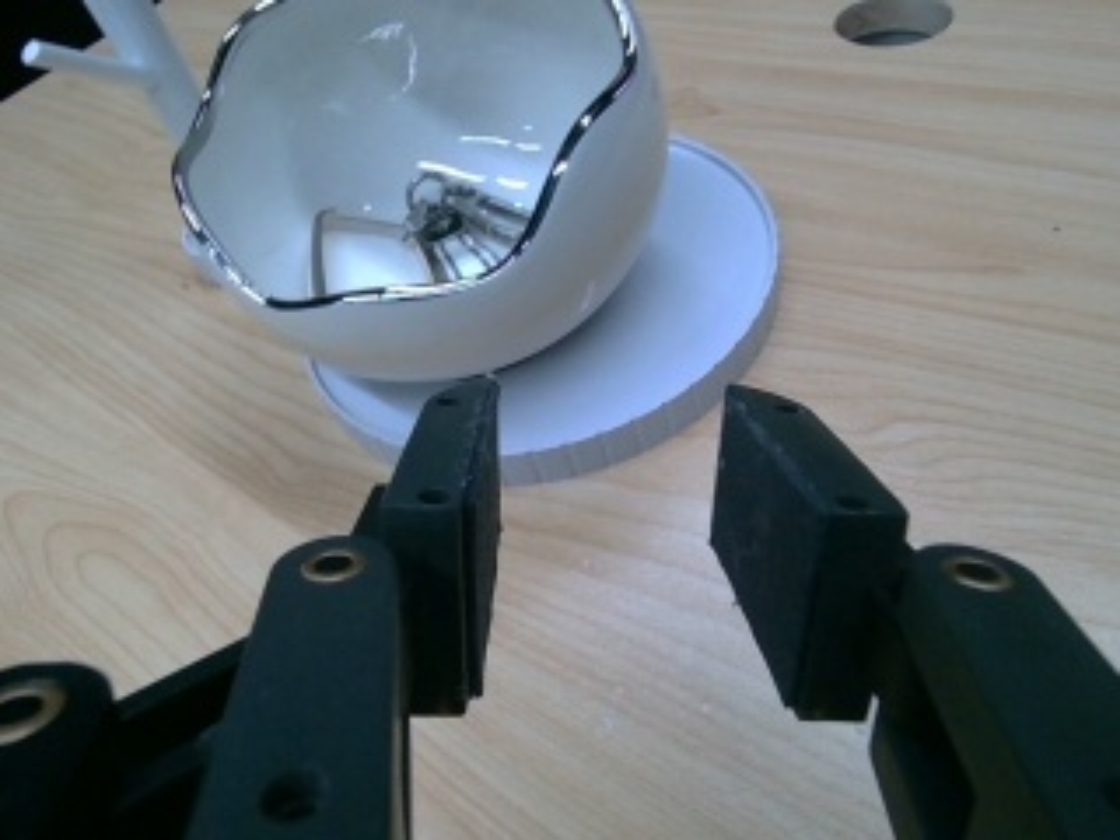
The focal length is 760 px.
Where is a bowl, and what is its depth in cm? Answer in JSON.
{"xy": [421, 155], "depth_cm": 26.2}
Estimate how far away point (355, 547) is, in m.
0.073
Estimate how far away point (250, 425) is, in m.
0.266
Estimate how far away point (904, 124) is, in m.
0.291
